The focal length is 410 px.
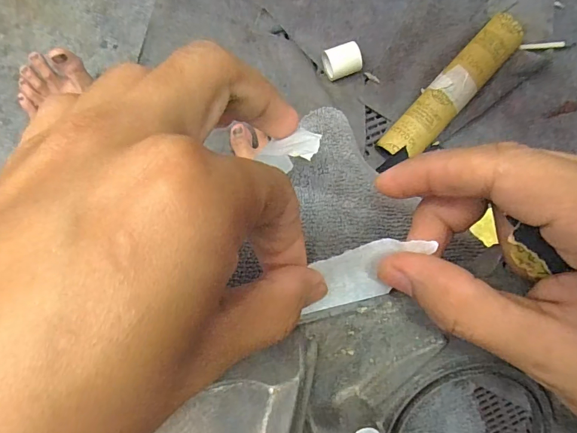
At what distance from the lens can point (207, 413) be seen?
0.137 m

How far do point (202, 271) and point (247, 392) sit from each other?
0.073m

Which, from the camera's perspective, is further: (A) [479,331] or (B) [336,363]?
(B) [336,363]

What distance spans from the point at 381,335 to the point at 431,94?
1.873 feet

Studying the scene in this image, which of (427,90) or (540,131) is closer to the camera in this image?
(427,90)

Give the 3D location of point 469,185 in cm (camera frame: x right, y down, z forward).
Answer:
(5.6, -1.0, 12.7)

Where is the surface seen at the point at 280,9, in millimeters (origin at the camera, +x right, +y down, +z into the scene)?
(-13, -326, 646)

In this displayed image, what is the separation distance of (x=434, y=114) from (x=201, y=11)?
0.395m

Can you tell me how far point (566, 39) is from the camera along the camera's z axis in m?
0.712

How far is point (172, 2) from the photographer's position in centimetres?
62.6

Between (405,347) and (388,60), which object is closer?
(405,347)

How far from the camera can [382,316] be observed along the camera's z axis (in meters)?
0.161

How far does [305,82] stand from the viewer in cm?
65.2

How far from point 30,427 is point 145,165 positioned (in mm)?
50

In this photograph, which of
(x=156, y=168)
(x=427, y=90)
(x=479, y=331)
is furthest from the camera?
(x=427, y=90)

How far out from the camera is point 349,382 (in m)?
0.165

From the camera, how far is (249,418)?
0.134 metres

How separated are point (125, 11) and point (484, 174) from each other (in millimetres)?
657

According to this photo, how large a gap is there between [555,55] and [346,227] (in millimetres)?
737

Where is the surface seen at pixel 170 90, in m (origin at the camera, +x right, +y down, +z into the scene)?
(-0.032, -0.034, 0.110)

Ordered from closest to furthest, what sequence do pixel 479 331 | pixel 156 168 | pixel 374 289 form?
pixel 156 168, pixel 479 331, pixel 374 289

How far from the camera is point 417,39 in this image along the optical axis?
2.179 feet

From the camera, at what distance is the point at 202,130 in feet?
0.395
